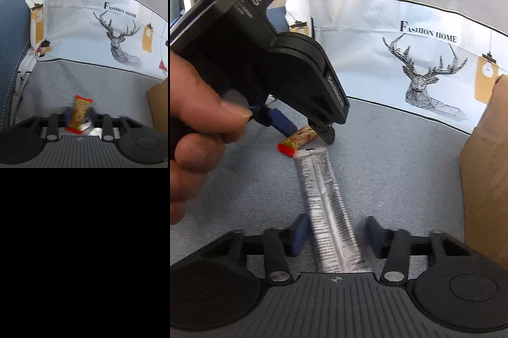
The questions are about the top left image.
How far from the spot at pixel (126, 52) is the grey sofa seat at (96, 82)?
18.8 cm
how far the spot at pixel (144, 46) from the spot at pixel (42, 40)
38.0 cm
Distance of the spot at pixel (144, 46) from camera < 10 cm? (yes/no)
No
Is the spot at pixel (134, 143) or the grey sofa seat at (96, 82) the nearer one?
The spot at pixel (134, 143)
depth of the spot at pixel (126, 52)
30.3 cm
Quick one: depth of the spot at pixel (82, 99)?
17.5 cm
